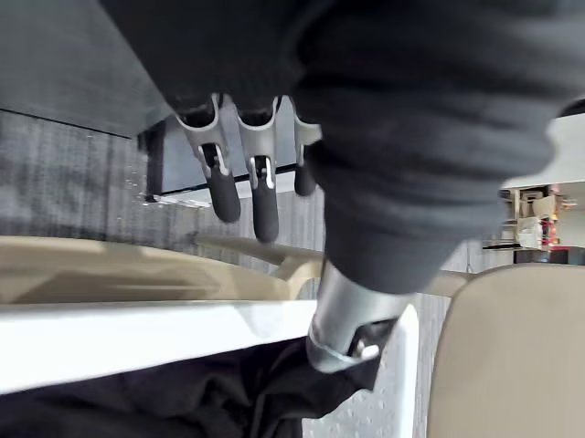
Is the point at <40, 320> nearer to the camera than the point at <5, 155>, or the other way round? The point at <40, 320>.
Ranking the point at <133, 175> and the point at <325, 253> by distance from the camera, which comes out farther? The point at <133, 175>.
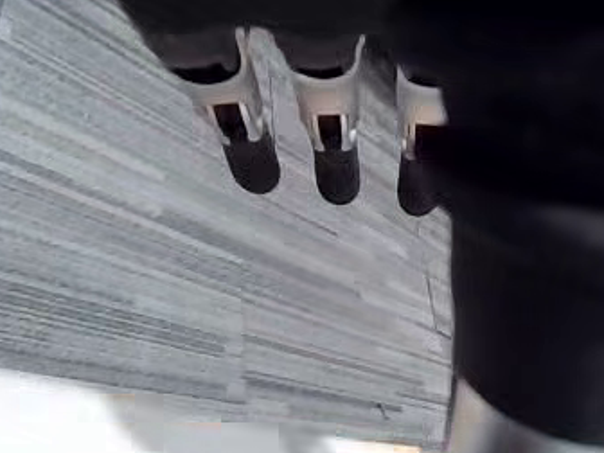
Is the point at <56, 85> nearer to the camera than the point at <333, 256>, or the other way round? The point at <56, 85>.
Ranking the point at <408, 230> and the point at <108, 189> by distance from the camera, which comes out farther? The point at <408, 230>.
